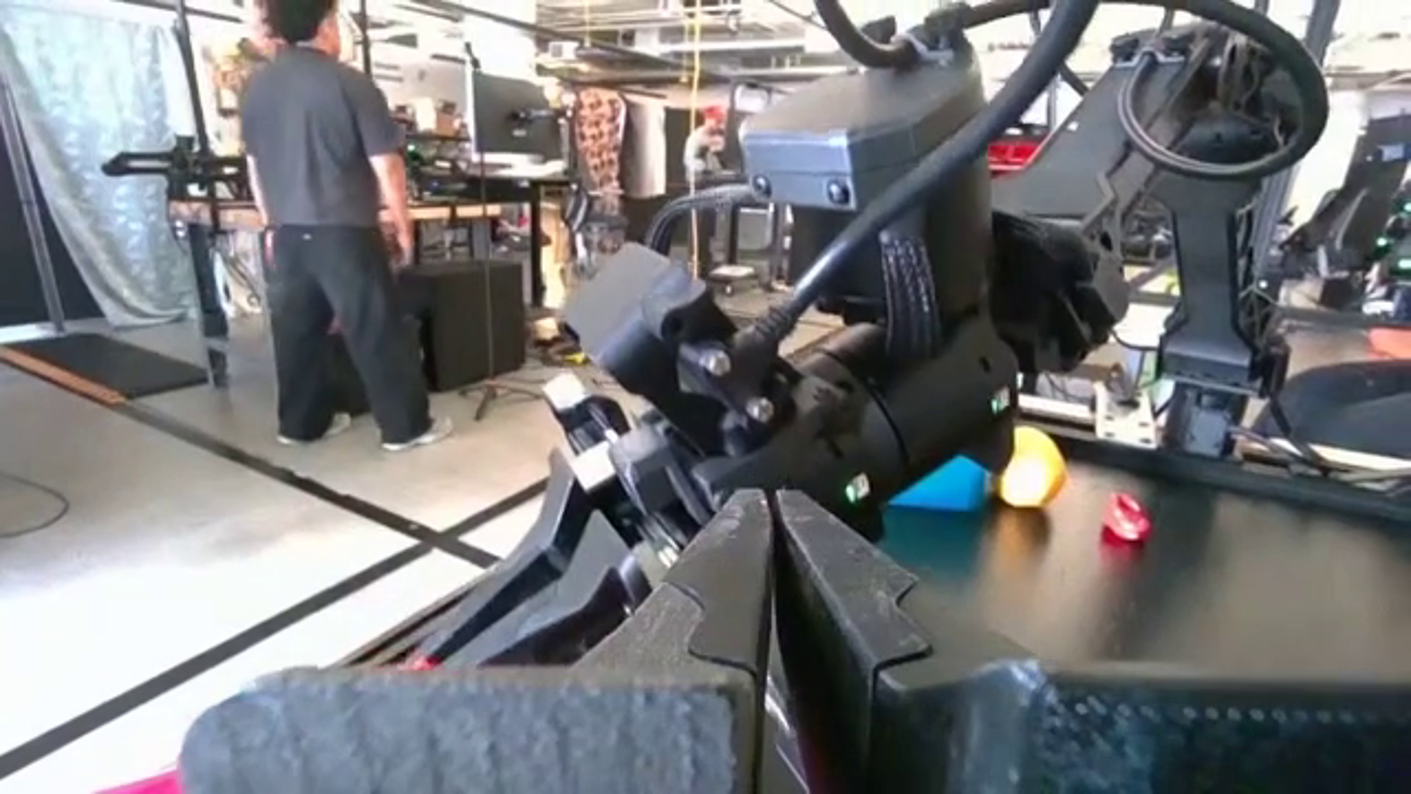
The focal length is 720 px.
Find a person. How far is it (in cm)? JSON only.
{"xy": [334, 201], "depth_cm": 223.4}
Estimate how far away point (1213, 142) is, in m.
0.375
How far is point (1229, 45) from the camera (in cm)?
35.2
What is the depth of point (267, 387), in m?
3.270
